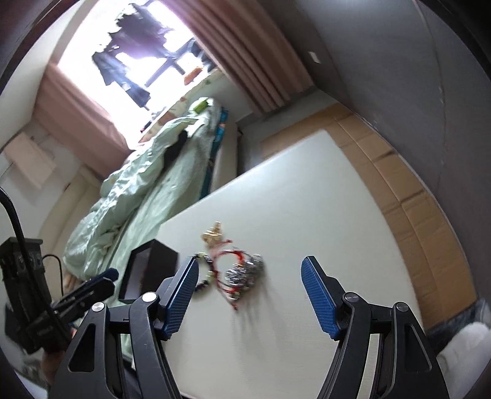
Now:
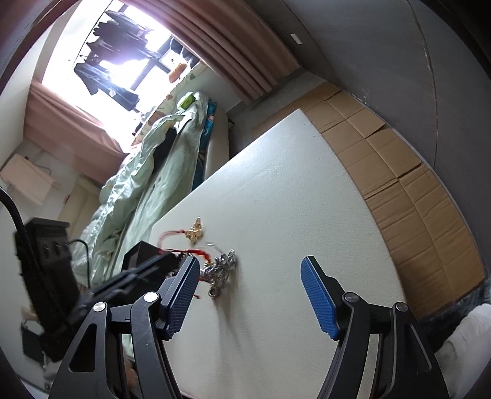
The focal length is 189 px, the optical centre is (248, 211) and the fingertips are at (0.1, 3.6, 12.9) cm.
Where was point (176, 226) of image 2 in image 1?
[191, 228]
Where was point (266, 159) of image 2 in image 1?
[292, 174]
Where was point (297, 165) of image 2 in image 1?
[323, 183]
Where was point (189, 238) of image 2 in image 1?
[206, 241]
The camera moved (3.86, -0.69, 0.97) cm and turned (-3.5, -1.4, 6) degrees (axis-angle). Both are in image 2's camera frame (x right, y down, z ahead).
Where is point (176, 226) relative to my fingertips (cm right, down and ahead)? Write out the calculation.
Match in image 1: (191, 228)
Lens distortion: too large to triangulate
Depth by eye ≈ 35.4 cm
Right of the camera ≈ -14.2 cm
Down from the camera ≈ 3.0 cm
Offset = (right, down, depth) - fingertips = (-14.2, 3.0, 35.4) - (0.1, 3.6, 12.9) = (-14.3, -0.6, 22.5) cm
Would the fingertips close on that exact spot? no
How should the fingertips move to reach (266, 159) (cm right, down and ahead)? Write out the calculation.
Match in image 1: (292, 174)
Lens distortion: small
With the camera's turn undone = (292, 174) rotated by (3.5, 1.4, -6) degrees = (293, 157)
Shift in x = 293 - 266 = 27 px
Pixels from centre = 293 - 248 = 45 px
Depth = (focal length * move right - pixels from centre * move ahead) / shift = (189 * 3.86 - 45 * 0.97) / 27 = (729.54 - 43.65) / 27 = 685.89 / 27 = 25.4 cm
Right of the camera ≈ 2.5 cm
Down from the camera ≈ -7.2 cm
Offset = (right, down, depth) - fingertips = (2.5, -7.2, 25.4) - (0.1, 3.6, 12.9) = (2.4, -10.8, 12.5) cm
Would the fingertips close on that exact spot? no
